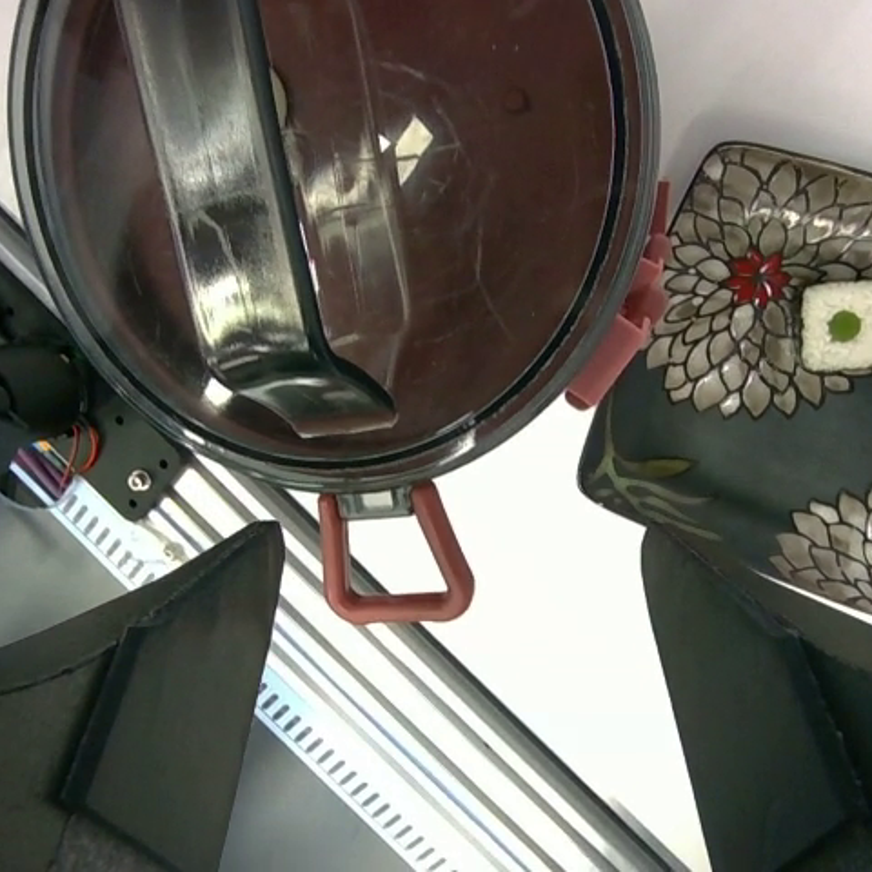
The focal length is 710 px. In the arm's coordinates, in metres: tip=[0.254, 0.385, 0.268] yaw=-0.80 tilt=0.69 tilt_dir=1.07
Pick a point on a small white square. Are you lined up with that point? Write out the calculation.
Small white square: pixel (847, 317)
Going straight down, the gripper lands at: (575, 382)
Offset right in the picture ≈ 0.127 m
Offset up in the picture ≈ 0.037 m
Picture right, in the arm's axes = (cos(yaw), sin(yaw)) = (cos(-0.80), sin(-0.80)) = (0.697, -0.717)
Picture up, in the arm's axes = (-sin(yaw), cos(yaw)) = (0.717, 0.697)
Move = offset right * picture right + offset up * picture up = 0.127 * (0.697, -0.717) + 0.037 * (0.717, 0.697) = (0.115, -0.065) m
Target = tip + move = (0.254, 0.385) + (0.115, -0.065) = (0.369, 0.320) m
Length of the move = sqrt(0.115^2 + (-0.065)^2) = 0.132 m
Lined up (within 0.02 m)? 0.132 >= 0.02, so no
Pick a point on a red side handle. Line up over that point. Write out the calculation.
Red side handle: pixel (355, 607)
Going straight down, the gripper lands at: (575, 382)
Offset right in the picture ≈ -0.027 m
Offset up in the picture ≈ -0.022 m
Picture right, in the arm's axes = (cos(yaw), sin(yaw)) = (cos(-0.80), sin(-0.80)) = (0.697, -0.717)
Picture up, in the arm's axes = (-sin(yaw), cos(yaw)) = (0.717, 0.697)
Move = offset right * picture right + offset up * picture up = -0.027 * (0.697, -0.717) + (-0.022) * (0.717, 0.697) = (-0.035, 0.004) m
Target = tip + move = (0.254, 0.385) + (-0.035, 0.004) = (0.219, 0.389) m
Length of the move = sqrt((-0.035)^2 + 0.004^2) = 0.035 m
Lined up already (within 0.02 m)? 0.035 >= 0.02, so no
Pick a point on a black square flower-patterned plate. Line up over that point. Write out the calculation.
Black square flower-patterned plate: pixel (847, 485)
Going straight down, the gripper lands at: (575, 382)
Offset right in the picture ≈ 0.141 m
Offset up in the picture ≈ -0.050 m
Picture right, in the arm's axes = (cos(yaw), sin(yaw)) = (cos(-0.80), sin(-0.80)) = (0.697, -0.717)
Picture up, in the arm's axes = (-sin(yaw), cos(yaw)) = (0.717, 0.697)
Move = offset right * picture right + offset up * picture up = 0.141 * (0.697, -0.717) + (-0.050) * (0.717, 0.697) = (0.062, -0.136) m
Target = tip + move = (0.254, 0.385) + (0.062, -0.136) = (0.316, 0.249) m
Length of the move = sqrt(0.062^2 + (-0.136)^2) = 0.149 m
Lined up already (within 0.02 m)? 0.149 >= 0.02, so no
